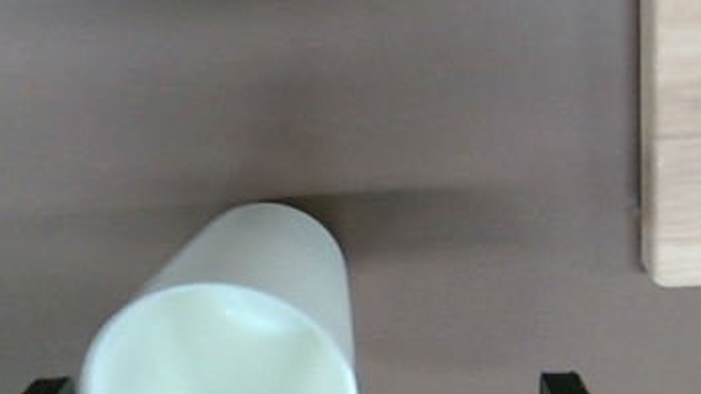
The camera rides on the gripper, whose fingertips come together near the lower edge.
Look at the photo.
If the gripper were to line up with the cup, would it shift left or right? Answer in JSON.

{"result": "left"}

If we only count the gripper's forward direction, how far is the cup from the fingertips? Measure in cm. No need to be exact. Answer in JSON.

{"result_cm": 10}

